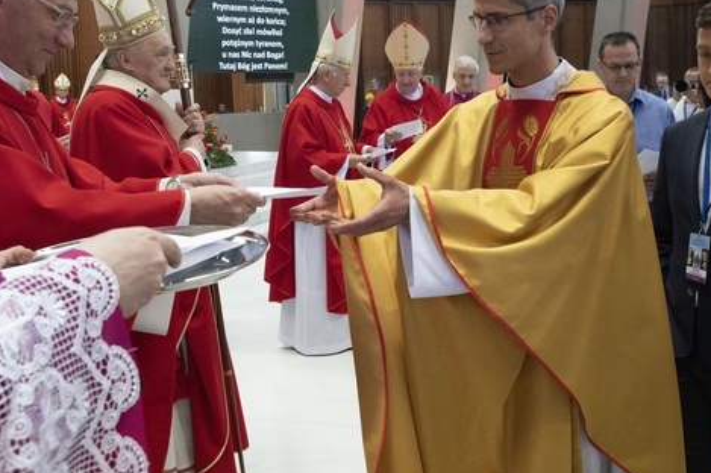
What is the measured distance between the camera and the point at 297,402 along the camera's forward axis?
438 centimetres

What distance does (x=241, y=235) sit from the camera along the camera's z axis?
1.31 meters

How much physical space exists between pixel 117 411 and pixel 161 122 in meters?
2.58

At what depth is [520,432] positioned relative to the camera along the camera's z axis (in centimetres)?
214

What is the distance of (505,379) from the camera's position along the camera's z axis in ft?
6.89

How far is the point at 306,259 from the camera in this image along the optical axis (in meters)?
5.32

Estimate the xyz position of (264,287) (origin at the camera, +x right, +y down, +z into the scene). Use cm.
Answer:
(-76, 42, 702)

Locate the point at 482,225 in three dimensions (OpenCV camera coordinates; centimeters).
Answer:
(31, -3, 202)

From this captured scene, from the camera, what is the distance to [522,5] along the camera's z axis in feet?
7.27

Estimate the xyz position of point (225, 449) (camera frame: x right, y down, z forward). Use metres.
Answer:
(-0.46, 0.75, 3.00)

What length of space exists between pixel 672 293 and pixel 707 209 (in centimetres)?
25

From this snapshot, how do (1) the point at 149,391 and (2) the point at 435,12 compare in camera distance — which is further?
(2) the point at 435,12

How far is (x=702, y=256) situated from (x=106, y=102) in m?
2.14

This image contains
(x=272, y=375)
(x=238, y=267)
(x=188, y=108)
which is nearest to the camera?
(x=238, y=267)

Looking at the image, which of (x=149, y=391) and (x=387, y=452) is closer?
(x=387, y=452)

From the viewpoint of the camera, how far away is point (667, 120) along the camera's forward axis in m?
4.21

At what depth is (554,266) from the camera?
204cm

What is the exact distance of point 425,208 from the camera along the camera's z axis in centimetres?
201

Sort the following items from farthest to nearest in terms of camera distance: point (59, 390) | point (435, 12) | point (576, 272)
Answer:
point (435, 12)
point (576, 272)
point (59, 390)

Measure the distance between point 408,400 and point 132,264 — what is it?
136 cm

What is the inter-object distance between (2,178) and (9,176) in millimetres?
16

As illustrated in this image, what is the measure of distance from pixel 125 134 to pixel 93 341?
7.72 feet

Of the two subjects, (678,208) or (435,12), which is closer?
(678,208)
